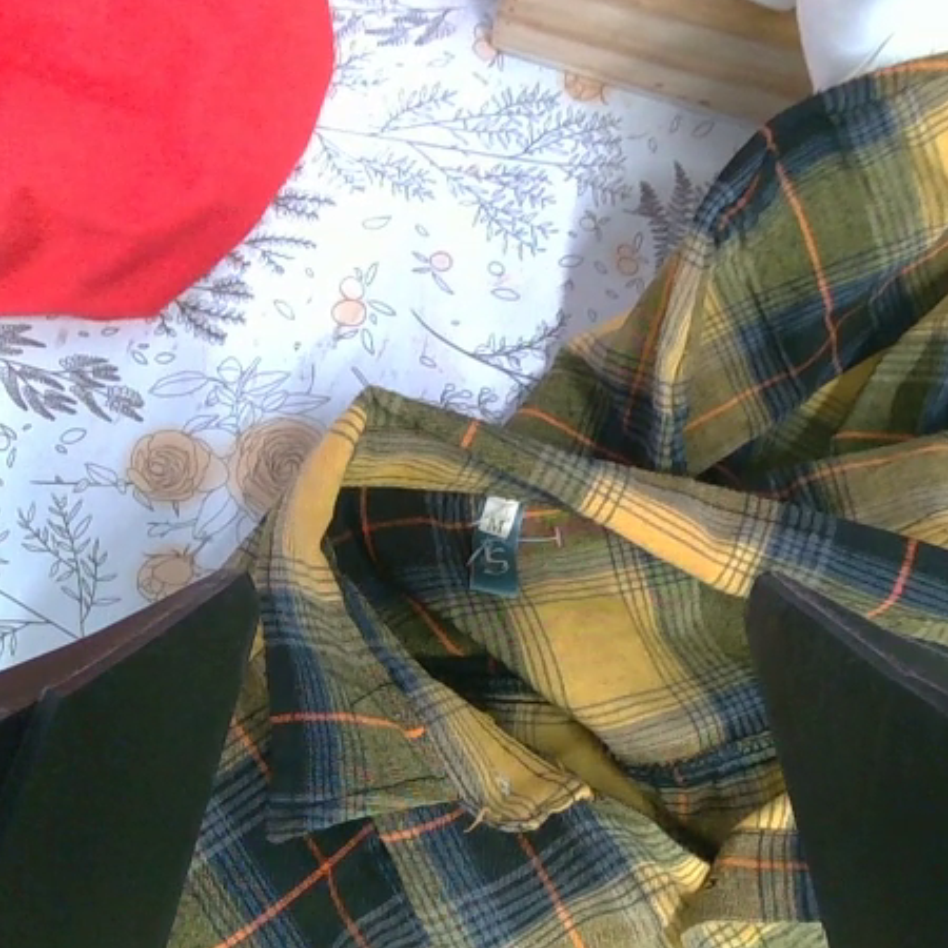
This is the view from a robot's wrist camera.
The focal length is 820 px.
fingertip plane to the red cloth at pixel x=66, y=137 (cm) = 18.2
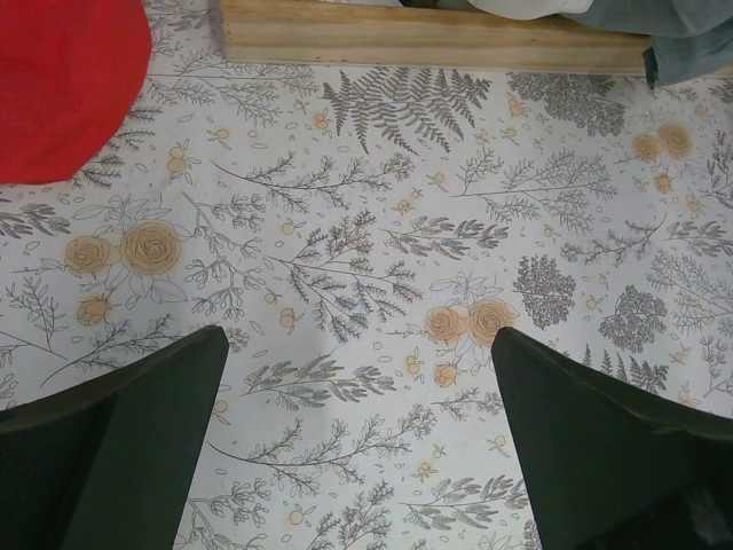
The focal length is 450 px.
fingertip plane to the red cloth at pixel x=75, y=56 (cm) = 22.7
